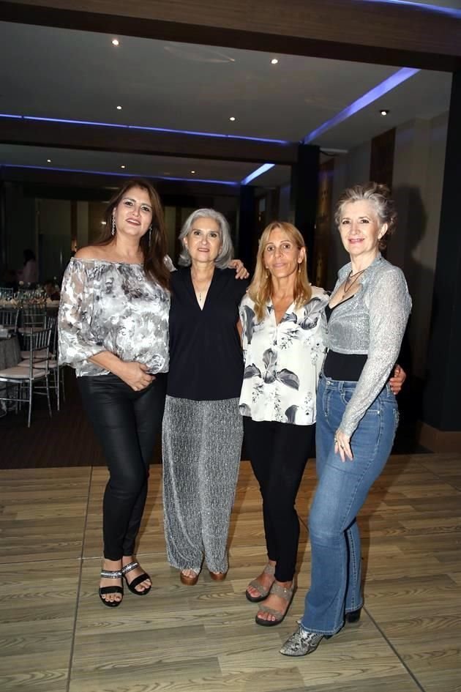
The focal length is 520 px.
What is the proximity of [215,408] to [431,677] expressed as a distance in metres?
1.29

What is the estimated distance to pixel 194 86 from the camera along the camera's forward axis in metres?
5.99

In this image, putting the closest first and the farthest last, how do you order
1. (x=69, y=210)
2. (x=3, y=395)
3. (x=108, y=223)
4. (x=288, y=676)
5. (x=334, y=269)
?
1. (x=288, y=676)
2. (x=108, y=223)
3. (x=3, y=395)
4. (x=334, y=269)
5. (x=69, y=210)

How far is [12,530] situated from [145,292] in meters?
1.65

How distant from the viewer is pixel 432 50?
3959mm

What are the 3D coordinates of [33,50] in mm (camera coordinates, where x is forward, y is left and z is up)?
(5184, 1948, 2919)

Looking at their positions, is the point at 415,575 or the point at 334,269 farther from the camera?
the point at 334,269

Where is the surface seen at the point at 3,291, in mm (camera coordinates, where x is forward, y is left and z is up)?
(8836, 3825, 912)

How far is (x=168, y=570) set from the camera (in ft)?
8.43

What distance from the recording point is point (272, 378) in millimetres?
2078

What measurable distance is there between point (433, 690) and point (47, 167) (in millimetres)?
13266

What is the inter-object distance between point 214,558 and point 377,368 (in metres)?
1.31

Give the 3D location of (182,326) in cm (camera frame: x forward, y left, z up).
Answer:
(223, 20, 8)

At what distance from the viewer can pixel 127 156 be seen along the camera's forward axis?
417 inches

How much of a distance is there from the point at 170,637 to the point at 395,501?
1884mm

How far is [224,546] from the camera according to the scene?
8.05 feet

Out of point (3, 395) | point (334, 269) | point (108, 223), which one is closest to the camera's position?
point (108, 223)

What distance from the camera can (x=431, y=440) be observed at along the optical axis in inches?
179

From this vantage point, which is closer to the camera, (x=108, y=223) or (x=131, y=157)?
(x=108, y=223)

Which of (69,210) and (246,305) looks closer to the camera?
(246,305)

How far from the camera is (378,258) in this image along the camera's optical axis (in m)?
1.86

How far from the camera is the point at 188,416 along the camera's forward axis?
7.58 ft

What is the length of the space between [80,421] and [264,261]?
378 cm
